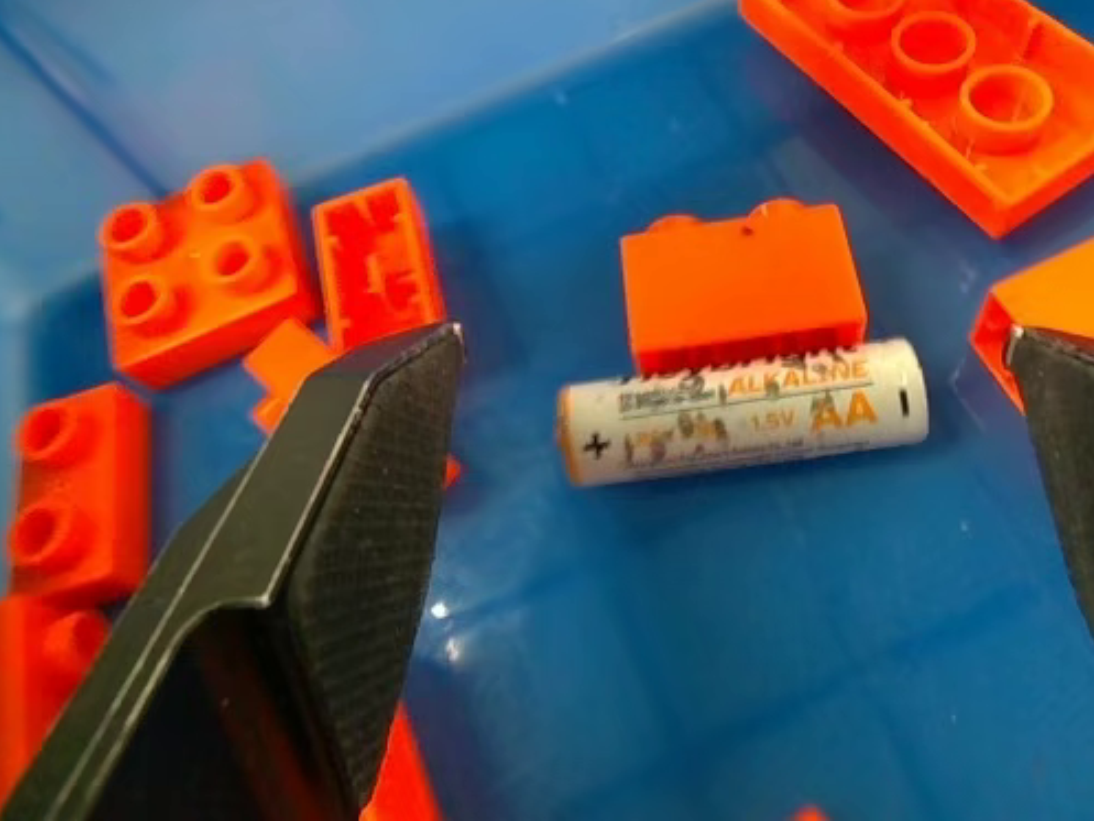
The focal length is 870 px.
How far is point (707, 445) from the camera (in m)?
0.129
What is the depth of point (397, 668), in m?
0.076
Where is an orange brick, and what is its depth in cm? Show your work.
Position in the image: (745, 282)
Opposite edges: (625, 300), (854, 266)
Size in pixels = √((854 − 625)² + (300 − 266)²) = 232 px
True size ≈ 3.5 cm
Depth = focal length × true size / size in pixels = 870 × 3.5 / 232 = 13.1 cm
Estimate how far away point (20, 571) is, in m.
0.133
